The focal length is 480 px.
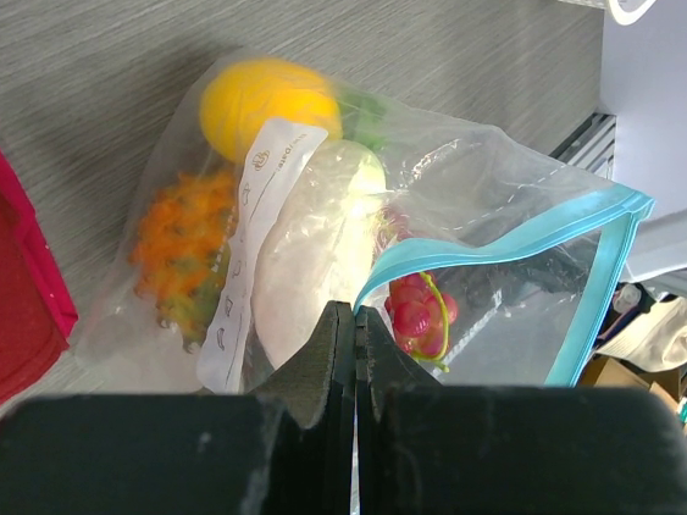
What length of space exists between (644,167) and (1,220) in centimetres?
85.3

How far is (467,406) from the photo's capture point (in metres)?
0.033

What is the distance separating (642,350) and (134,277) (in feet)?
3.492

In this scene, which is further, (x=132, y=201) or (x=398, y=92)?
(x=398, y=92)

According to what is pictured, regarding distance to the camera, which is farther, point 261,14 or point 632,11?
point 632,11

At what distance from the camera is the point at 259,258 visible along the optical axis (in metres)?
0.209

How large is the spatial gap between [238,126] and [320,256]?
8.9cm

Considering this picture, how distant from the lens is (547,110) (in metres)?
0.595

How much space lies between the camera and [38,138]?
257 mm

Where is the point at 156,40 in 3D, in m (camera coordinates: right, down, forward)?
(-0.108, -0.125, 0.277)

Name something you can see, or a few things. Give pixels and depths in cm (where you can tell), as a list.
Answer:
- teal zipper [596, 283]
- pineapple [179, 248]: 25.1 cm
- white radish [320, 223]: 21.6 cm

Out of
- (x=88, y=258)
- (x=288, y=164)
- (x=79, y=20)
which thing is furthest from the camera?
(x=88, y=258)

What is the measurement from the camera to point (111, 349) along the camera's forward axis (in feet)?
1.058

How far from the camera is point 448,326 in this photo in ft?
0.806

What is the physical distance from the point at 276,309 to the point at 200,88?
5.94 inches

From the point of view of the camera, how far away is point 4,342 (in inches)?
9.32

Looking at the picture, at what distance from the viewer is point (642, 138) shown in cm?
73.1

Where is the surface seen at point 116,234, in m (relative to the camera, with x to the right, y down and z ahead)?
(-0.140, -0.014, 0.300)
